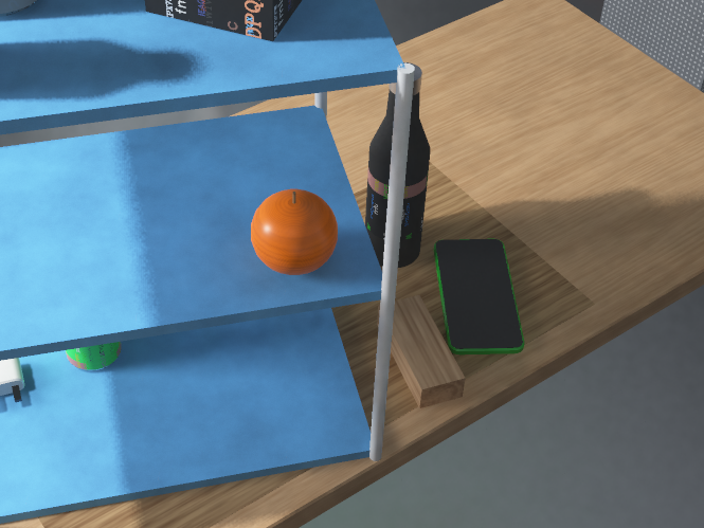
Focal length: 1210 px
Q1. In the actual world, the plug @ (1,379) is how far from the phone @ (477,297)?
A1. 47.5 cm

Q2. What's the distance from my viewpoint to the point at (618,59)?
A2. 153.9 cm

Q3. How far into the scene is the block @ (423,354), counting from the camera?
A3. 115.1 cm

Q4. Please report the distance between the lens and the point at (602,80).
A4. 150.7 cm

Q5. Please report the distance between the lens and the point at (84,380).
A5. 113.8 cm

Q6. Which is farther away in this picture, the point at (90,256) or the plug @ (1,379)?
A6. the plug @ (1,379)

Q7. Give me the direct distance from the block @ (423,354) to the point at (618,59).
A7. 58.4 cm

